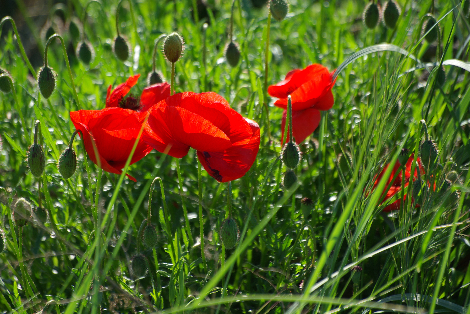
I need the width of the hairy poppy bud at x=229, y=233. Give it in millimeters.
10
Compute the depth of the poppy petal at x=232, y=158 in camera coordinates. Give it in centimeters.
35.7
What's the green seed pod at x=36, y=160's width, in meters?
0.010
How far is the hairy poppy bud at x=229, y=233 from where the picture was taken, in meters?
0.340
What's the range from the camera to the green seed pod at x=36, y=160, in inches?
13.6
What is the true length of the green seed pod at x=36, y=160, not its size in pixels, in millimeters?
19
